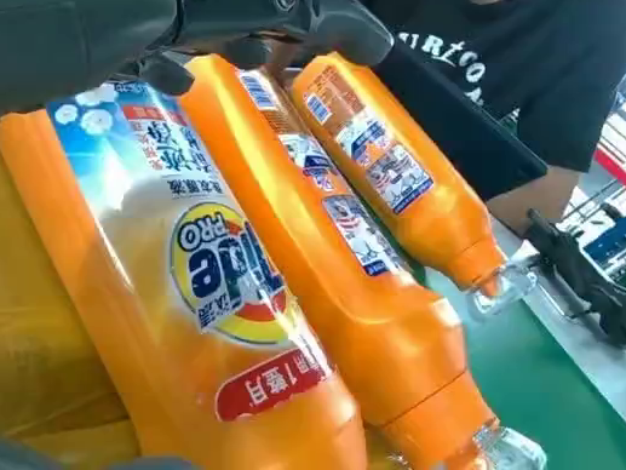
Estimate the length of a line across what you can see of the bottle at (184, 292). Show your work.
Actual size ≈ 7.1 cm
Endpoints: (91, 337), (266, 254)
Size in the image = √((266 - 91)² + (337 - 254)²) = 194 px
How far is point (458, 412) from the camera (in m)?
0.229
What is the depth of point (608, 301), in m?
0.618
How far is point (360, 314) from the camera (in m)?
0.237
